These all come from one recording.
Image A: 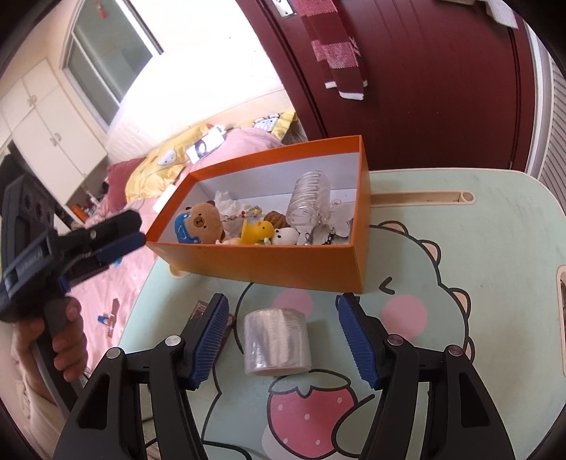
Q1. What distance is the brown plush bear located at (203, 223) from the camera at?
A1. roughly 20 cm

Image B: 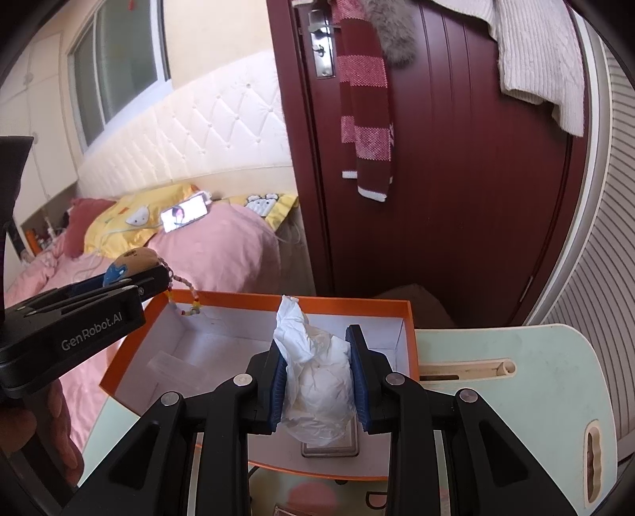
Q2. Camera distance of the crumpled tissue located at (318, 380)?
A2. roughly 9 cm

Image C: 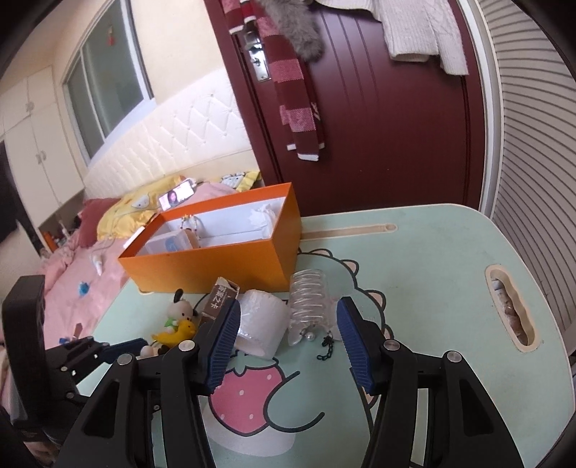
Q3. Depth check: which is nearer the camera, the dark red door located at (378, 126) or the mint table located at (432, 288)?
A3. the mint table

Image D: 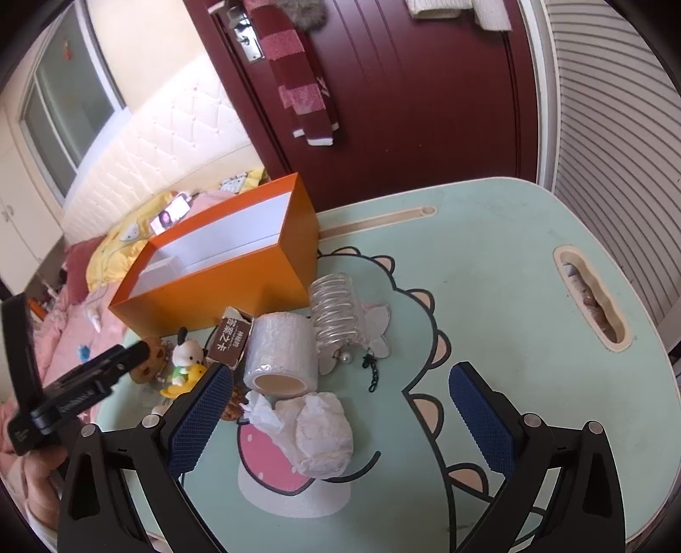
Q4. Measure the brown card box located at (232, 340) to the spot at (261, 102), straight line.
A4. roughly 69 cm

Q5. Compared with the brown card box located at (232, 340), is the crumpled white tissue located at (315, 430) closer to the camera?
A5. yes

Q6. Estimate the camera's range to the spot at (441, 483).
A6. roughly 10 cm

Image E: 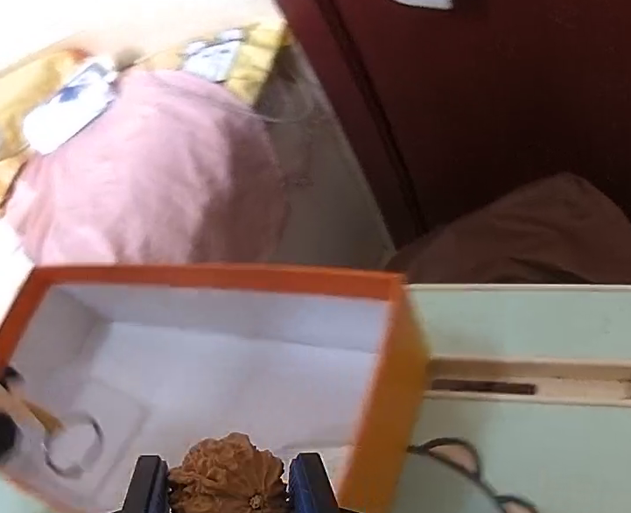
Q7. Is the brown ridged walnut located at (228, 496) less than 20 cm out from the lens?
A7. yes

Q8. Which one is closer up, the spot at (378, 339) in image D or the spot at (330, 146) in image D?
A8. the spot at (378, 339) in image D

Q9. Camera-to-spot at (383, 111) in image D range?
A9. roughly 55 cm

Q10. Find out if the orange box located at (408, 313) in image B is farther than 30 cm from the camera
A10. no

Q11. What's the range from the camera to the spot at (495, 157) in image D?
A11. roughly 57 cm

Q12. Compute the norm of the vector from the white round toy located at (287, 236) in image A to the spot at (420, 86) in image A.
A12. roughly 59 cm

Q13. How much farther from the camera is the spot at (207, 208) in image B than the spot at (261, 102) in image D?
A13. 13 cm

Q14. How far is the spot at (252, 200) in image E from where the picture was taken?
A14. roughly 65 cm

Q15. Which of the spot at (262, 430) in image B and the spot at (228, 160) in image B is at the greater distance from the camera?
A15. the spot at (228, 160) in image B

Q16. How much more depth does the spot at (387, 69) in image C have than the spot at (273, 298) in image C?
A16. roughly 27 cm

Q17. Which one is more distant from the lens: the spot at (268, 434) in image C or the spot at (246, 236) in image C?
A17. the spot at (246, 236) in image C

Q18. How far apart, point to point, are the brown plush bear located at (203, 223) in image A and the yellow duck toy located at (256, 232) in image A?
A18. roughly 6 cm

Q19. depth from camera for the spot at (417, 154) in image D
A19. roughly 63 cm

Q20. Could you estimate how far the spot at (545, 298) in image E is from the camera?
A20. roughly 25 cm

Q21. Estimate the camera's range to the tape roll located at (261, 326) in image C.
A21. roughly 15 cm

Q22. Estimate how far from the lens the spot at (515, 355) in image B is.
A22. roughly 18 cm

